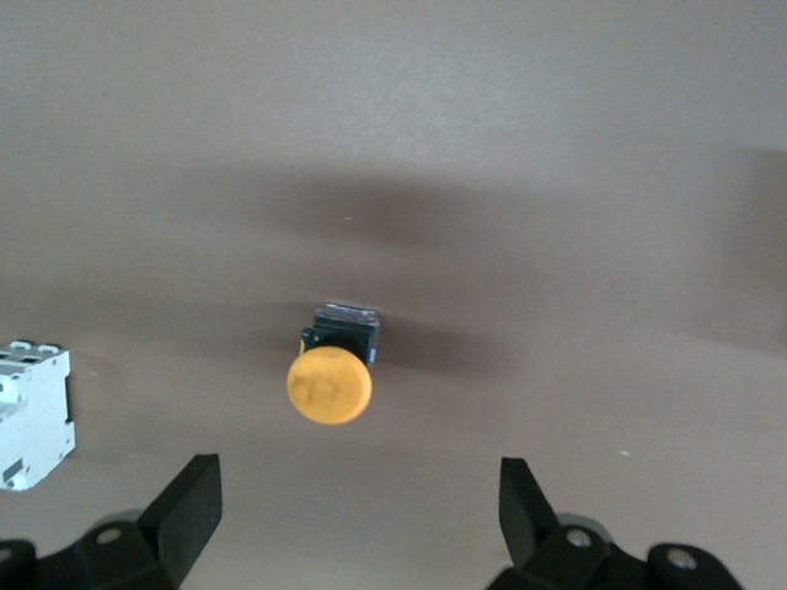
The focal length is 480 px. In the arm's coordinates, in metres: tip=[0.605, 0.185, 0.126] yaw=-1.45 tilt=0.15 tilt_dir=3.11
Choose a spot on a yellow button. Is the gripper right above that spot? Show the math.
Yellow button: pixel (328, 381)
Going straight down, the gripper lands at: (374, 393)
Error right in the picture ~ -0.020 m
Error up in the picture ~ 0.007 m
Picture right, in the arm's axes = (cos(yaw), sin(yaw)) = (cos(-1.45), sin(-1.45)) = (0.121, -0.993)
Picture up, in the arm's axes = (-sin(yaw), cos(yaw)) = (0.993, 0.121)
Move = error right * picture right + error up * picture up = -0.020 * (0.121, -0.993) + 0.007 * (0.993, 0.121) = (0.005, 0.021) m
New position = tip + move = (0.605, 0.185) + (0.005, 0.021) = (0.610, 0.206) m
Distance to move = sqrt(0.005**2 + 0.021**2) = 0.022 m
Lined up (within 0.02 m)? 0.022 >= 0.02, so no
